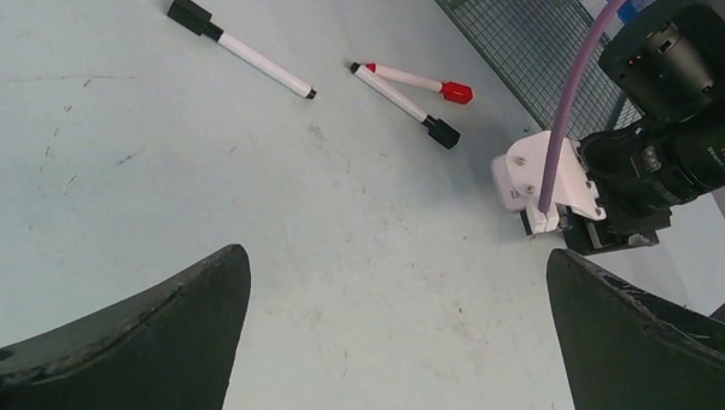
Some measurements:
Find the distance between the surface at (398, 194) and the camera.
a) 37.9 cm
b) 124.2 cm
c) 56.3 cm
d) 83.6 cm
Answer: a
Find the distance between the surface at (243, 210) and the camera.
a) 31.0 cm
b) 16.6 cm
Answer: a
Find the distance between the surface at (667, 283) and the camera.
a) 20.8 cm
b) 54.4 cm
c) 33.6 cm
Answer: b
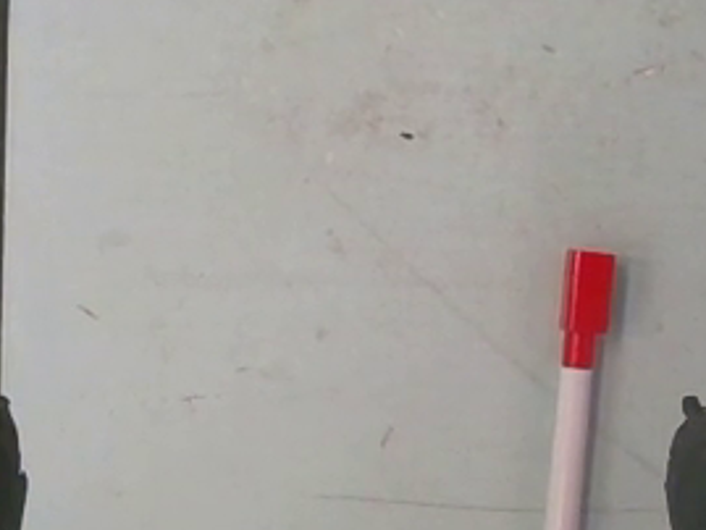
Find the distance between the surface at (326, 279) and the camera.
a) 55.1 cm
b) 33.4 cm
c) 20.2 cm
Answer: b
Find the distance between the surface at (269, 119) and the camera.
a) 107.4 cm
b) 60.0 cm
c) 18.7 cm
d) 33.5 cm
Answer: d
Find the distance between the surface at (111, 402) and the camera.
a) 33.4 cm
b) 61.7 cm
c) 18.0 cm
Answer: a
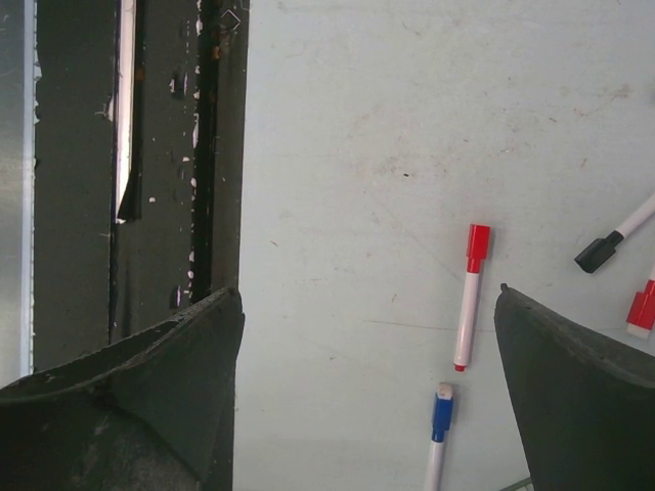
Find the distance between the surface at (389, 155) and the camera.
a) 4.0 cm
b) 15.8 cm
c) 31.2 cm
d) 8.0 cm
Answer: c
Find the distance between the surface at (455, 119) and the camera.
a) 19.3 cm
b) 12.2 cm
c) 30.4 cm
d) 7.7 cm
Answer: c
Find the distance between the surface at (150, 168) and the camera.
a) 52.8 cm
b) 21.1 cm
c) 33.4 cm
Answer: c
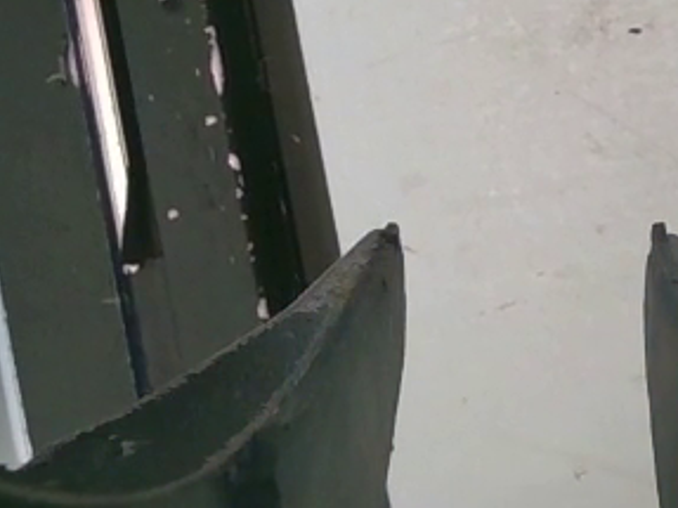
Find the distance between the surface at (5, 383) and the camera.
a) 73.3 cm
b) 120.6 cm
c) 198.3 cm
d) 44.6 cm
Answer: d
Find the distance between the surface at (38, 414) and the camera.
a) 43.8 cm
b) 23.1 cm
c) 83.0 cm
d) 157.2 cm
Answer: a
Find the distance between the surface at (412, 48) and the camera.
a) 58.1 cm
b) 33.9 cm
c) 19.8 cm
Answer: b
